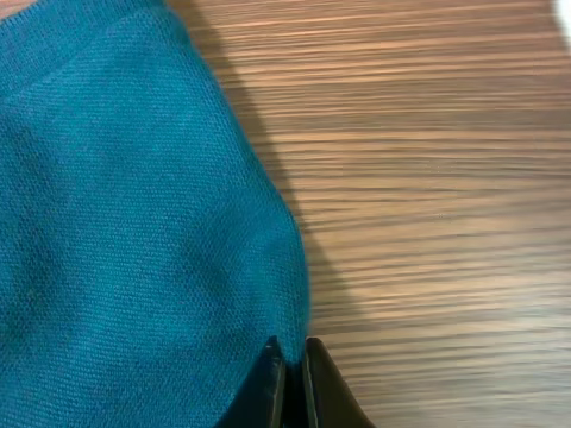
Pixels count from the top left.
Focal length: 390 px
Q1. Identify whichever of pixel column 296, row 386 and pixel column 58, row 182 lies farther from the camera.
A1. Pixel column 58, row 182

Q2. What's the depth to pixel column 267, row 183, in inches?
A2. Roughly 4.1 inches

Q3. what depth is pixel column 403, row 181 at
(in inches)
A3. Roughly 4.1 inches

Q4. How far from pixel column 403, row 181 is pixel column 214, row 314, in inches?
A4. Roughly 2.4 inches

Q5. What is the distance between the camera and pixel column 439, row 365, in inches?
A5. Roughly 3.8 inches

Q6. If I'm looking through this camera, how far away is pixel column 108, row 222, in inches?
A6. Roughly 4.3 inches

Q7. How far does pixel column 214, row 314 lie from the point of view of this shot, in inches?
A7. Roughly 4.0 inches

